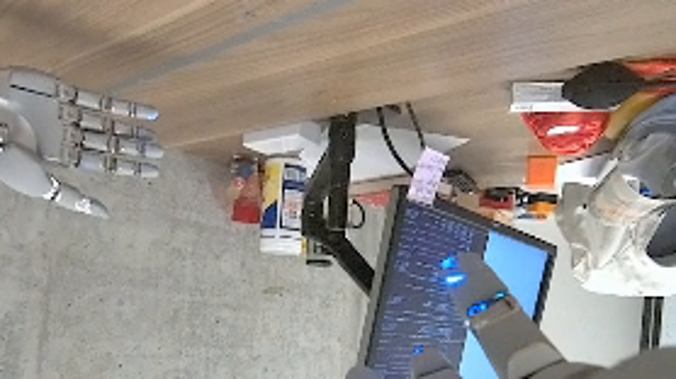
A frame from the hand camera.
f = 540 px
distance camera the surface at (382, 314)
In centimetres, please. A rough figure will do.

about 87 centimetres

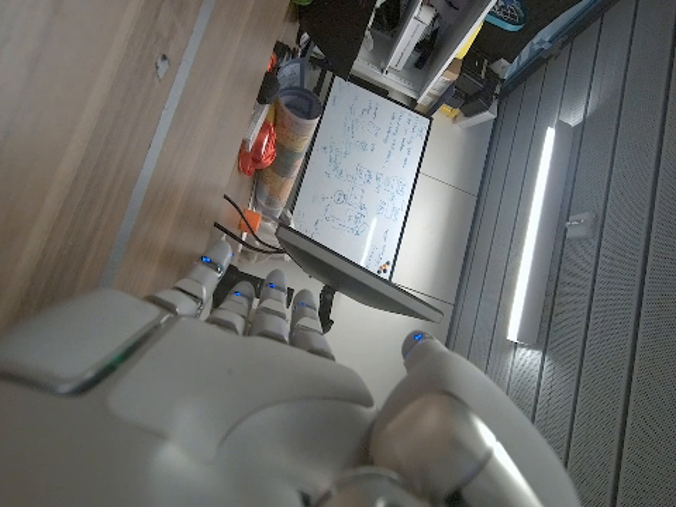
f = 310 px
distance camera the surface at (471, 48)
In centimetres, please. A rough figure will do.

about 223 centimetres

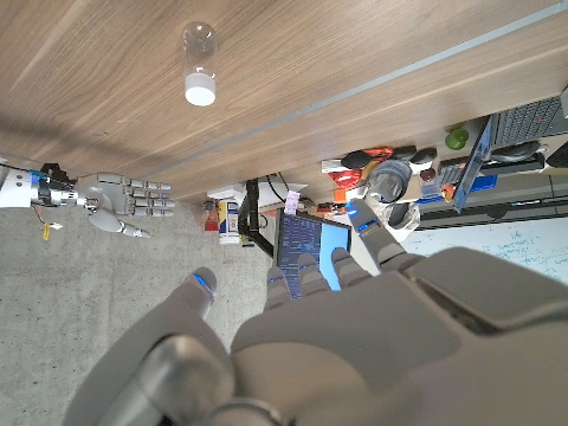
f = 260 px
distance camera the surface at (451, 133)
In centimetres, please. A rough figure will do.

about 76 centimetres

